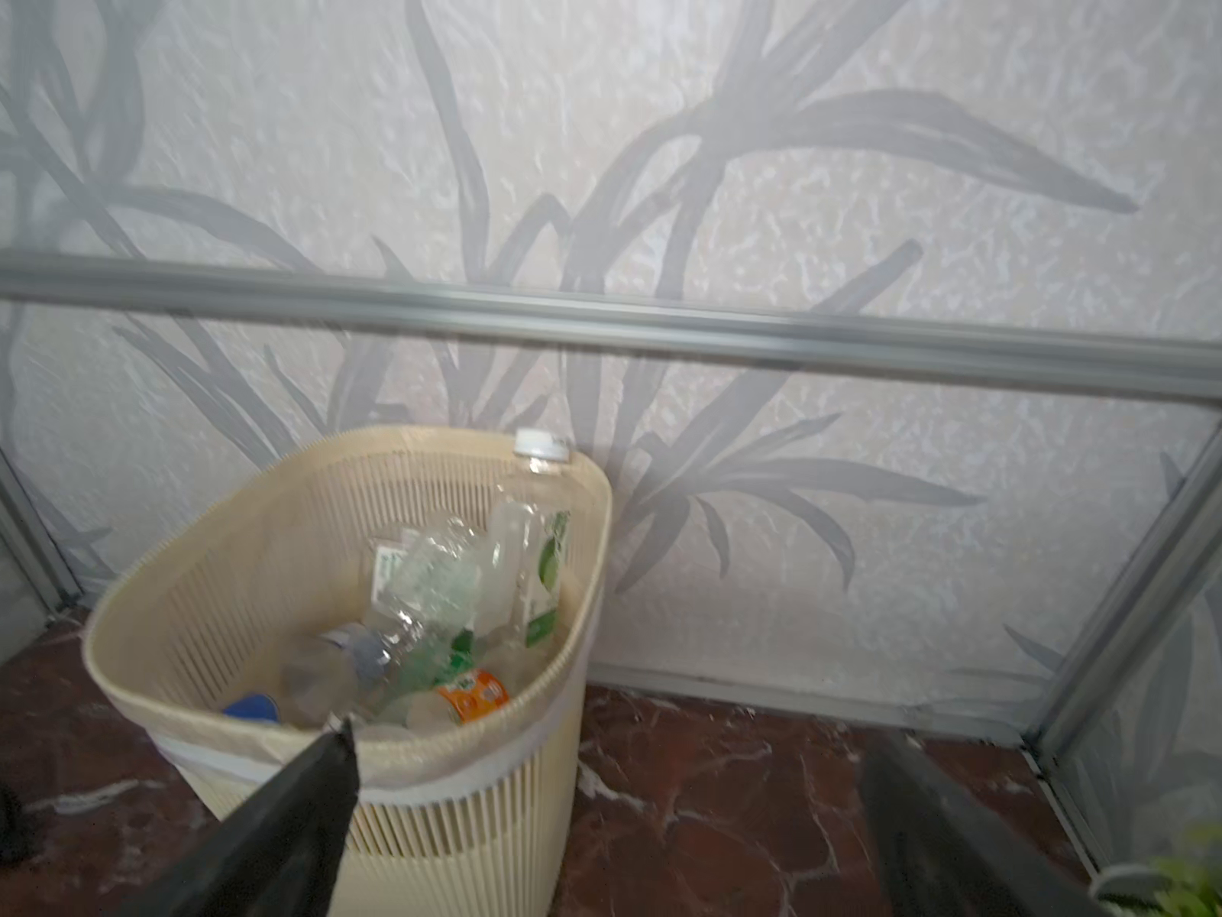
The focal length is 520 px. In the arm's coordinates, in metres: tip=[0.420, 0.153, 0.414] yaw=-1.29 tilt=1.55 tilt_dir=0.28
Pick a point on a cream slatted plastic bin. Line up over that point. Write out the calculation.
Cream slatted plastic bin: at (461, 819)
Where the gripper would land: below the image
Gap right in the image ≈ -0.062 m
Gap up in the image ≈ 0.082 m
Image right, in the arm's axes = (cos(yaw), sin(yaw)) = (cos(-1.29), sin(-1.29)) = (0.277, -0.961)
Image up, in the arm's axes = (-sin(yaw), cos(yaw)) = (0.961, 0.277)
Move = gap right × image right + gap up × image up = -0.062 × (0.277, -0.961) + 0.082 × (0.961, 0.277) = (0.062, 0.082) m
New position = tip + move = (0.420, 0.153) + (0.062, 0.082) = (0.482, 0.235) m
Length of the move = √(0.062² + 0.082²) = 0.103 m
Lined up before the move (within 0.02 m)? 0.103 ≥ 0.02, so no
